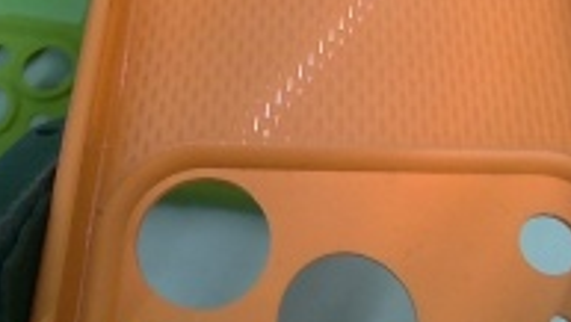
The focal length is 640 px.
Point (465,10) is at a depth of four inches.
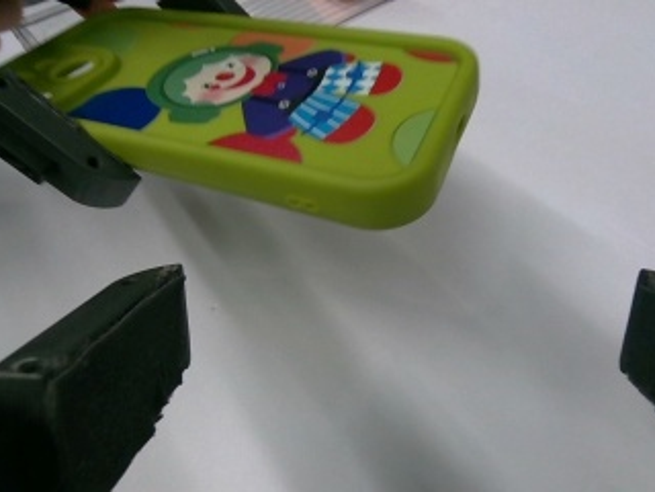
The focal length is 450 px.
The case @ (232,103) is at a depth of five inches.
